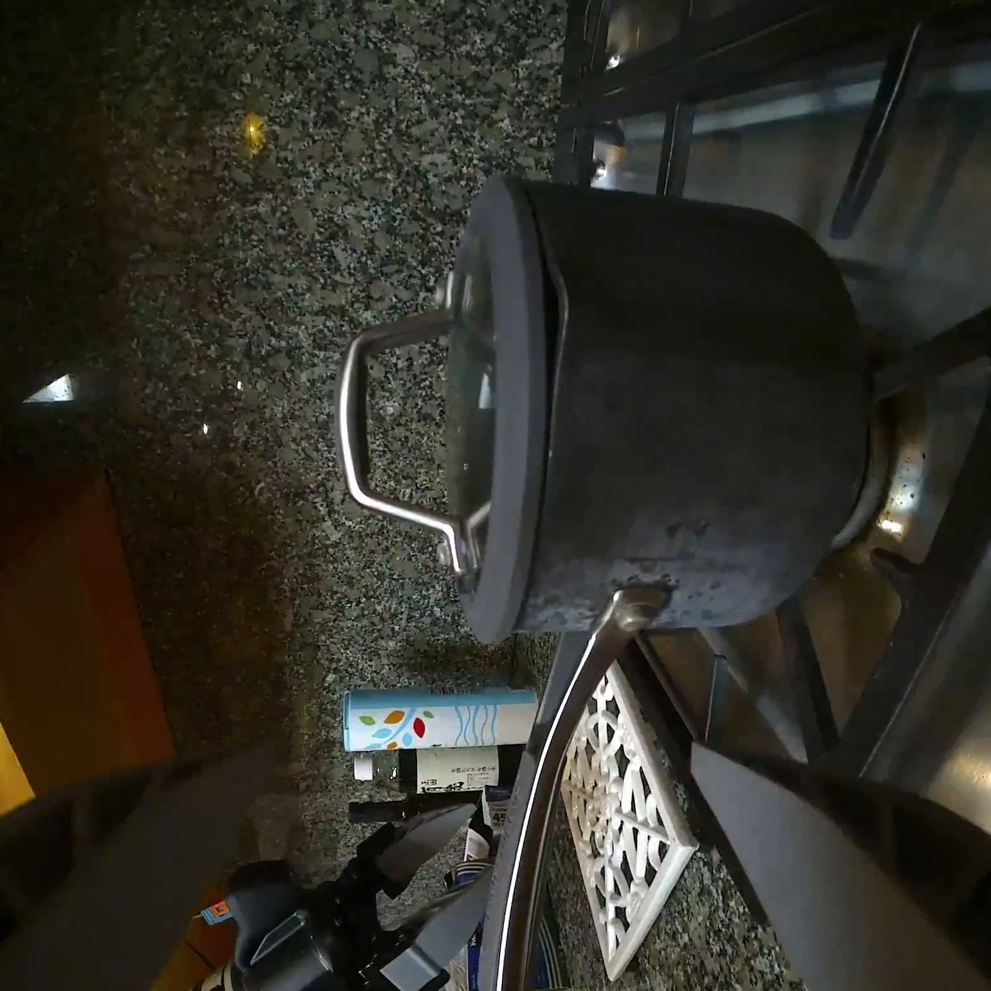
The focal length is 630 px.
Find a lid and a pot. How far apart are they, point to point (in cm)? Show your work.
Lid: pixel (509, 393), depth: about 14.8 cm
Pot: pixel (692, 414), depth: about 14.8 cm
Difference across the image: about 4.5 cm
Depth difference = 14.8 - 14.8 = 0.0 cm
Distance = sqrt(difference across the image^2 + depth difference^2) = sqrt(4.5^2 + 0.0^2) = 4.5 cm
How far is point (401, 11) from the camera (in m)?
0.449
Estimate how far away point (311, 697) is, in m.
0.802
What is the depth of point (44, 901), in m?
0.064
